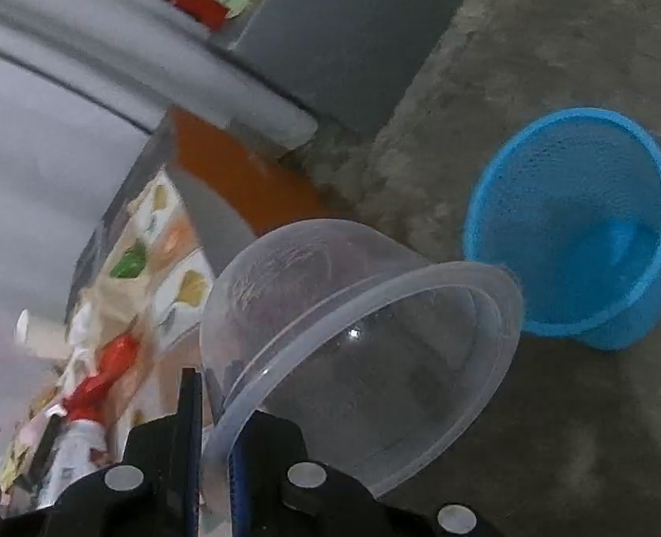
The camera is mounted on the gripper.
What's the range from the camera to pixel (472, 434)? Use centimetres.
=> 67.6 cm
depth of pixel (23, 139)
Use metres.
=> 1.072 m
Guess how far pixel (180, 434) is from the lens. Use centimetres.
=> 8.4 cm
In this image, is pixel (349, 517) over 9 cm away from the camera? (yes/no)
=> no
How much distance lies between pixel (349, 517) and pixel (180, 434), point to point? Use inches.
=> 1.4 in
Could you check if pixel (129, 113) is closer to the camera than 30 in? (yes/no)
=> no
